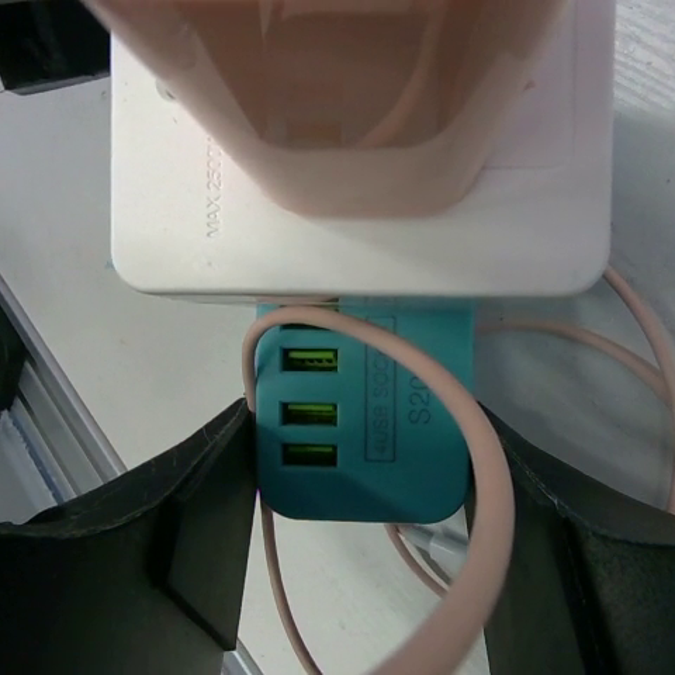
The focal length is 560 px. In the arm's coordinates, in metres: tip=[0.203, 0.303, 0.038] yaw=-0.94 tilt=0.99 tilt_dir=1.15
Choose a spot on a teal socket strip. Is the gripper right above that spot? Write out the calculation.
Teal socket strip: at (359, 443)
Spot straight below the gripper: (360, 412)
Gap right in the picture ~ 0.019 m
Gap up in the picture ~ -0.001 m
Picture right, in the arm's axes = (cos(yaw), sin(yaw)) = (cos(-0.94), sin(-0.94)) = (0.590, -0.808)
Picture up, in the arm's axes = (-sin(yaw), cos(yaw)) = (0.808, 0.590)
Move = gap right * picture right + gap up * picture up = 0.019 * (0.590, -0.808) + (-0.001) * (0.808, 0.590) = (0.010, -0.016) m
Target = tip + move = (0.203, 0.303) + (0.010, -0.016) = (0.213, 0.287) m
Distance to move = sqrt(0.010**2 + (-0.016)**2) = 0.019 m
Lined up (within 0.02 m)? 0.019 < 0.02, so yes
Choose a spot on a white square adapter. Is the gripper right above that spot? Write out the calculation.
White square adapter: at (196, 232)
Spot straight below the gripper: (360, 412)
Gap right in the picture ~ 0.012 m, after correcting for the viewing angle (in raw pixels, the point is left of the landing spot)
Gap up in the picture ~ 0.041 m
Picture right, in the arm's axes = (cos(yaw), sin(yaw)) = (cos(-0.94), sin(-0.94)) = (0.590, -0.808)
Picture up, in the arm's axes = (-sin(yaw), cos(yaw)) = (0.808, 0.590)
Move = gap right * picture right + gap up * picture up = 0.012 * (0.590, -0.808) + 0.041 * (0.808, 0.590) = (0.040, 0.014) m
Target = tip + move = (0.203, 0.303) + (0.040, 0.014) = (0.243, 0.317) m
Distance to move = sqrt(0.040**2 + 0.014**2) = 0.042 m
Lined up (within 0.02 m)? 0.042 >= 0.02, so no
